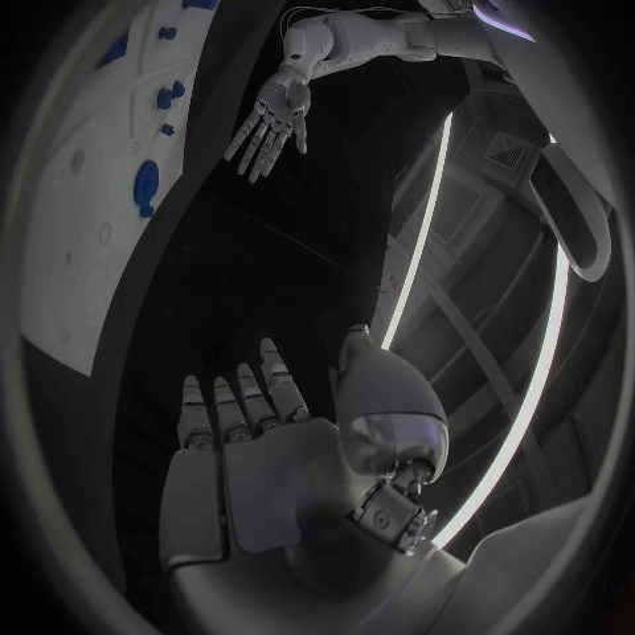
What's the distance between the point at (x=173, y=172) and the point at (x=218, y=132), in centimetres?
Around 25.6 centimetres, point to point.
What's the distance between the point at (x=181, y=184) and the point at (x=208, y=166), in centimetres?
Around 18.2 centimetres, point to point.
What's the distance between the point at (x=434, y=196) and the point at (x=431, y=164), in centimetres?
Around 105.9 centimetres, point to point.
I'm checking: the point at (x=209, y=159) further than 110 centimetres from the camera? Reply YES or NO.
NO
